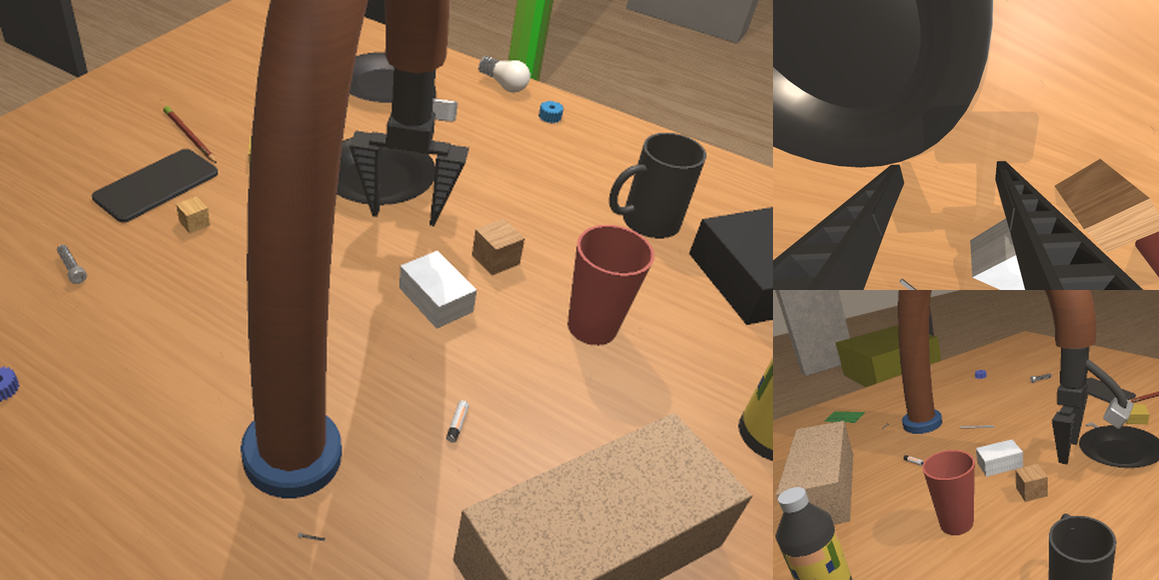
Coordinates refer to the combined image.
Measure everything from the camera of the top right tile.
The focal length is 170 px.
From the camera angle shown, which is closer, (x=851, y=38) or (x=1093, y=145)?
(x=851, y=38)

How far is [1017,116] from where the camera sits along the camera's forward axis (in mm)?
111

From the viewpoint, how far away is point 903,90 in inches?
3.79

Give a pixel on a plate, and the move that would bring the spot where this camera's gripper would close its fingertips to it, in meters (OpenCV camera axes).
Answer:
(873, 75), offset (-0.039, -0.056, -0.021)

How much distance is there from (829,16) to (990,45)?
7.8 centimetres

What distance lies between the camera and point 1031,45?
9.1cm

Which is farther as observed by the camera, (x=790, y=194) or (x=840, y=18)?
(x=790, y=194)

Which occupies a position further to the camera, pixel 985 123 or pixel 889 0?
pixel 985 123

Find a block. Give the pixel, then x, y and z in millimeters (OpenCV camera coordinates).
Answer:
(996, 259), at (26, 96, 144)

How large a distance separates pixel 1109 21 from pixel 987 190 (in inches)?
5.07

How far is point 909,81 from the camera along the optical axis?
0.094m

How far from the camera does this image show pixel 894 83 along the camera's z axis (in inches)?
3.71

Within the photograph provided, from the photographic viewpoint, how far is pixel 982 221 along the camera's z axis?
16.4 centimetres

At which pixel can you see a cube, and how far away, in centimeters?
(1109, 206), 10.8 centimeters

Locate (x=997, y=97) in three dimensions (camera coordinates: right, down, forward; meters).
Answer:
(0.019, -0.029, 0.104)

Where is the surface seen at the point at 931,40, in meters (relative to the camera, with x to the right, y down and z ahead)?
(-0.017, -0.050, 0.082)

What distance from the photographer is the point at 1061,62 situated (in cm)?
9.6

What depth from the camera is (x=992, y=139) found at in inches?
4.68

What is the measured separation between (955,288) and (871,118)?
255 mm

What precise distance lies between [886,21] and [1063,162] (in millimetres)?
143
